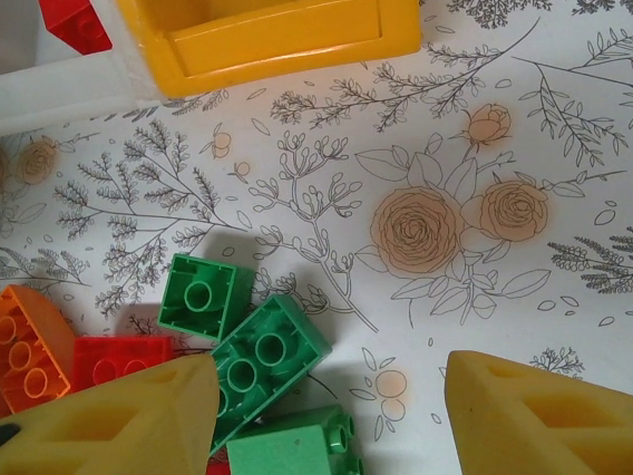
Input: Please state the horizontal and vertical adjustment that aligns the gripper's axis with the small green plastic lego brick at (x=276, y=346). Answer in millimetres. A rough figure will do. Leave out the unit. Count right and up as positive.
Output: [-21, -56]
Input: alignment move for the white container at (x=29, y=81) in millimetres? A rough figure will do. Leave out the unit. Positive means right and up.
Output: [-144, +38]
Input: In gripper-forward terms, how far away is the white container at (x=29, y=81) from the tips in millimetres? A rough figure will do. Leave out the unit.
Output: 147
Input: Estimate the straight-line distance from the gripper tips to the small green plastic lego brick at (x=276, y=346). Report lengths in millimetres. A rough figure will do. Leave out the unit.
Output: 91
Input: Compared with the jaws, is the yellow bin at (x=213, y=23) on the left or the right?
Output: left
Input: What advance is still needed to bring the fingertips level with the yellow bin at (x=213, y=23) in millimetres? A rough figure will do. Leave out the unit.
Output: 131
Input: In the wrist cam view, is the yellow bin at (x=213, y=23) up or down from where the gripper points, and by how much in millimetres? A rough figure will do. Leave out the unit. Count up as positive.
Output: +64
